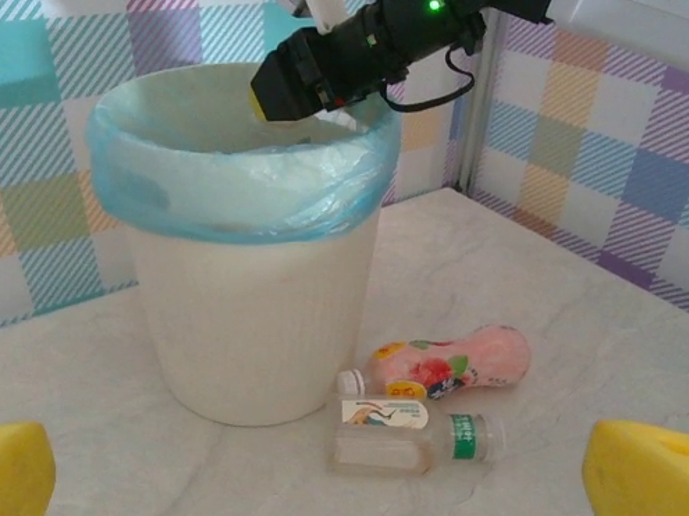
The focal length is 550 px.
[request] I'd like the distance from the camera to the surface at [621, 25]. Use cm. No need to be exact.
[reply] Approximately 33 centimetres
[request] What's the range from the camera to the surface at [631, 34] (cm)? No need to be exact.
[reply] Approximately 33 centimetres
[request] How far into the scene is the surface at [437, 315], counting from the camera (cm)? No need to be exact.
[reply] Approximately 71 centimetres
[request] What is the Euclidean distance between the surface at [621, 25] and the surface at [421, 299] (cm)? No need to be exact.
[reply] Approximately 45 centimetres
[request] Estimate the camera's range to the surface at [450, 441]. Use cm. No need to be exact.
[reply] Approximately 50 centimetres
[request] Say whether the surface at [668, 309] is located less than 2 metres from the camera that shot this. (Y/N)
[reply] Y
